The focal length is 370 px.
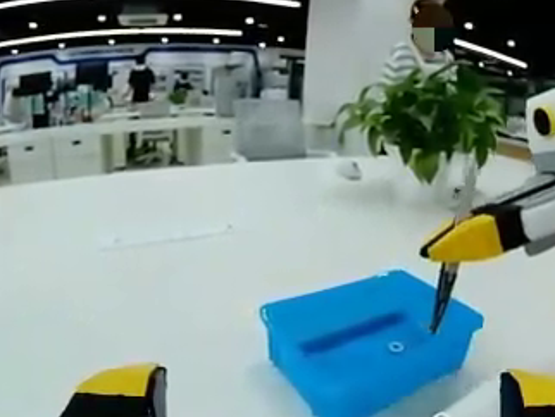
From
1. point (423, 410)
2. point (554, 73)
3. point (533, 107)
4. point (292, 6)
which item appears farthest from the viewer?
point (292, 6)

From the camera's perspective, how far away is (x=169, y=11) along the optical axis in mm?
4710

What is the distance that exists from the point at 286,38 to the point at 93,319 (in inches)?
208.39

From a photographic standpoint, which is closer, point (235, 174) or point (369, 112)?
point (369, 112)

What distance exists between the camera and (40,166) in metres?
2.186

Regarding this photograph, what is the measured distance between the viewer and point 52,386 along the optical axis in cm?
25.3

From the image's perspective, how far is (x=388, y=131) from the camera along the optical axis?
0.752m

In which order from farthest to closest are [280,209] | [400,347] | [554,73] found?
[554,73] > [280,209] > [400,347]

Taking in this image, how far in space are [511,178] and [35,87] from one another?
5457mm

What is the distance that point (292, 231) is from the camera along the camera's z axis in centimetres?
63.1

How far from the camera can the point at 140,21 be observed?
470.0cm

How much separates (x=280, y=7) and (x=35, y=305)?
533.4 cm

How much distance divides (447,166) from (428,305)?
482mm

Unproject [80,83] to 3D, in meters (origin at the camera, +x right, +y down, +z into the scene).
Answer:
(-3.019, -1.788, 4.648)

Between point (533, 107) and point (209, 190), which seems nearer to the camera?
point (533, 107)

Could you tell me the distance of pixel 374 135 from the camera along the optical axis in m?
0.810

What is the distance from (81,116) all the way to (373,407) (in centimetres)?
545.4

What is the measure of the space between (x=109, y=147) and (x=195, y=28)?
2983 millimetres

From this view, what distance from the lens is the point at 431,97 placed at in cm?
67.5

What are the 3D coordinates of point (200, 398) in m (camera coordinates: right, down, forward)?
(-0.068, 0.155, 0.266)

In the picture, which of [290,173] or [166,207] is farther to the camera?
[290,173]

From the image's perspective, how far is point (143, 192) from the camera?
2.808 feet

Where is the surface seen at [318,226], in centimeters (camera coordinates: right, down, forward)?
(7.3, 3.3, 65.2)
